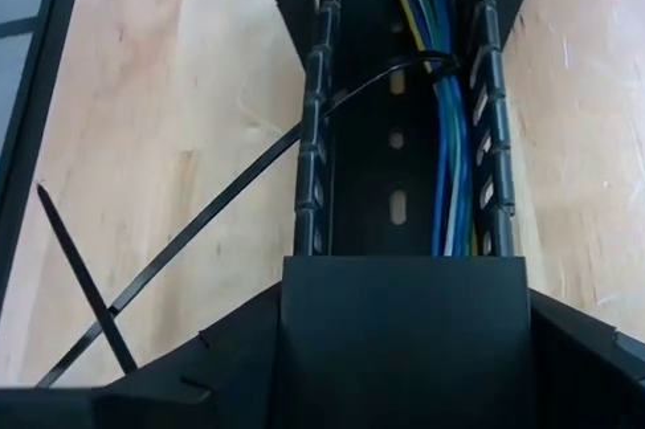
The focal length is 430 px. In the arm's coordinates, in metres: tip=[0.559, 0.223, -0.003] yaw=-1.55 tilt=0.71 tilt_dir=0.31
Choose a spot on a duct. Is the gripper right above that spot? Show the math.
Duct: at (315, 137)
Going straight down, the gripper lands at: (409, 302)
Error right in the picture: about -0.018 m
Error up in the picture: about 0.037 m
Picture right, in the arm's axes = (cos(yaw), sin(yaw)) = (cos(-1.55), sin(-1.55)) = (0.021, -1.000)
Picture up, in the arm's axes = (-sin(yaw), cos(yaw)) = (1.000, 0.021)
Move = error right * picture right + error up * picture up = -0.018 * (0.021, -1.000) + 0.037 * (1.000, 0.021) = (0.037, 0.019) m
Goal = tip + move = (0.559, 0.223) + (0.037, 0.019) = (0.596, 0.242) m
Distance to move = sqrt(0.037^2 + 0.019^2) = 0.042 m
Lined up (within 0.02 m)? 0.042 >= 0.02, so no
